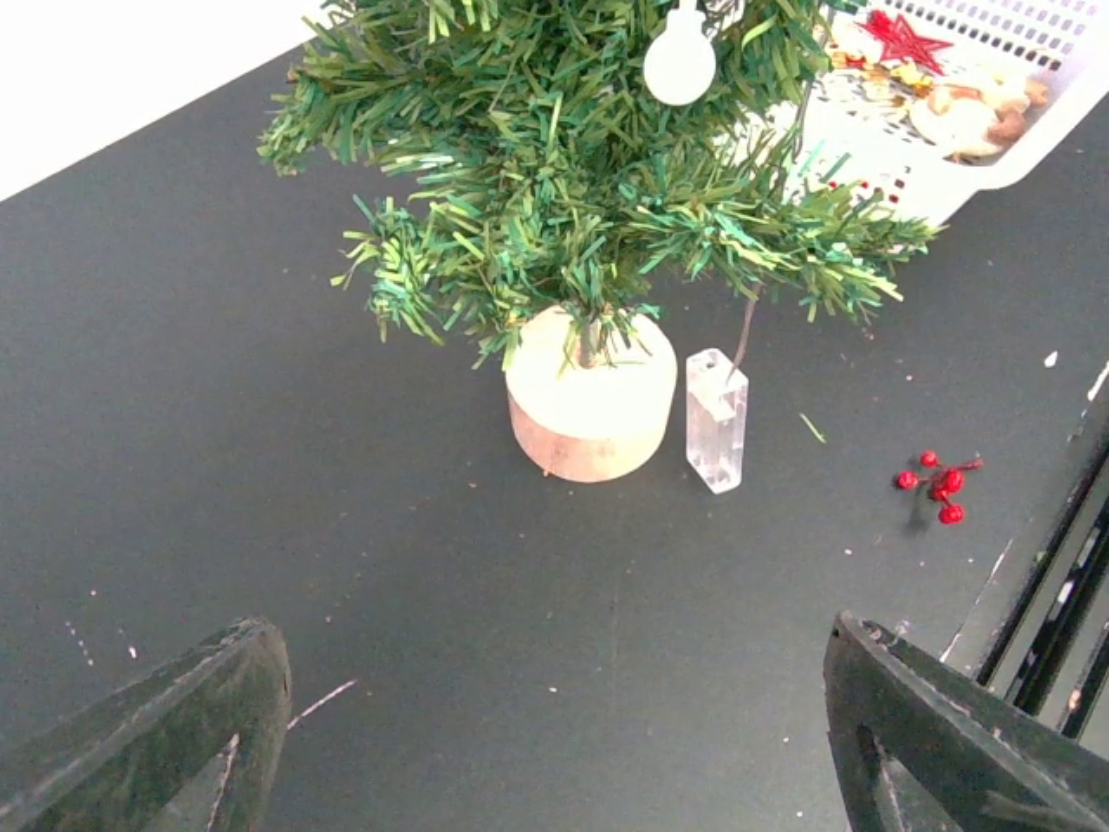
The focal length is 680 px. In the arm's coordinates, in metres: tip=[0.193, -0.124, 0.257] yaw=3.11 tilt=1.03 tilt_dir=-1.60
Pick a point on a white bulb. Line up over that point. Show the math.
White bulb: at (680, 61)
Where the gripper would land: (565, 804)
Gap right in the image ≈ 0.025 m
Gap up in the image ≈ 0.119 m
Image right, in the arm's axes = (cos(yaw), sin(yaw)) = (cos(3.11), sin(3.11)) = (-1.000, 0.032)
Image up, in the arm's axes = (-sin(yaw), cos(yaw)) = (-0.032, -1.000)
Move = gap right × image right + gap up × image up = 0.025 × (-1.000, 0.032) + 0.119 × (-0.032, -1.000) = (-0.029, -0.118) m
New position = tip + move = (0.193, -0.124) + (-0.029, -0.118) = (0.164, -0.242) m
Distance to move = √((-0.029)² + (-0.118)²) = 0.122 m
Lined up already (within 0.02 m)? 0.122 ≥ 0.02, so no
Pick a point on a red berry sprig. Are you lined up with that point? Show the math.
Red berry sprig: at (945, 481)
Where the gripper would land: (565, 804)
Gap right in the image ≈ 0.212 m
Gap up in the image ≈ 0.159 m
Image right, in the arm's axes = (cos(yaw), sin(yaw)) = (cos(3.11), sin(3.11)) = (-1.000, 0.032)
Image up, in the arm's axes = (-sin(yaw), cos(yaw)) = (-0.032, -1.000)
Move = gap right × image right + gap up × image up = 0.212 × (-1.000, 0.032) + 0.159 × (-0.032, -1.000) = (-0.217, -0.152) m
New position = tip + move = (0.193, -0.124) + (-0.217, -0.152) = (-0.024, -0.276) m
Distance to move = √((-0.217)² + (-0.152)²) = 0.265 m
Lined up (within 0.02 m)? 0.265 ≥ 0.02, so no
